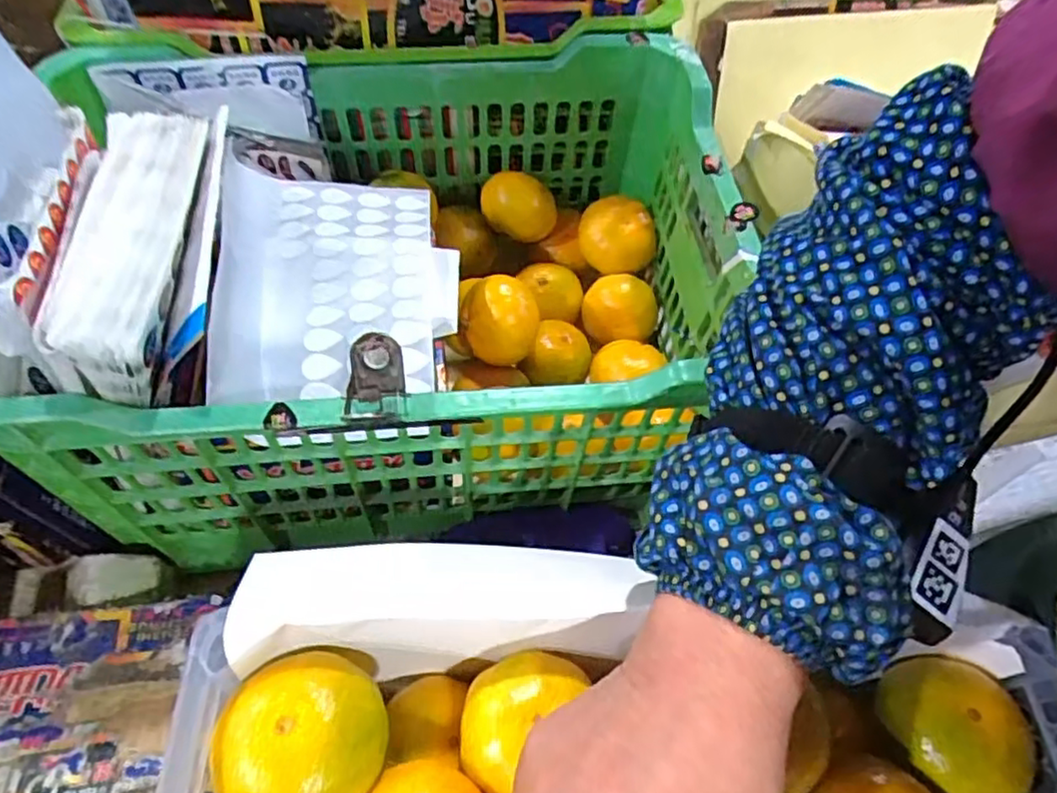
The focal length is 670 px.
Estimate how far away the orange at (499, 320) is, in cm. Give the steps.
Opposite edges: (501, 274), (501, 367)
True span ≈ 7.2 cm
Span in pixels = 367 − 274 = 93 px
Distance = focal length × true span ÷ span in pixels = 670 × 7.2 ÷ 93 = 51.9 cm
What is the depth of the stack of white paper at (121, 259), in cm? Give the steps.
Opposite edges: (146, 113), (87, 393)
True span ≈ 16.2 cm
Span in pixels = √((146 − 87)² + (393 − 113)²) = 286 px
Distance = focal length × true span ÷ span in pixels = 670 × 16.2 ÷ 286 = 38.0 cm
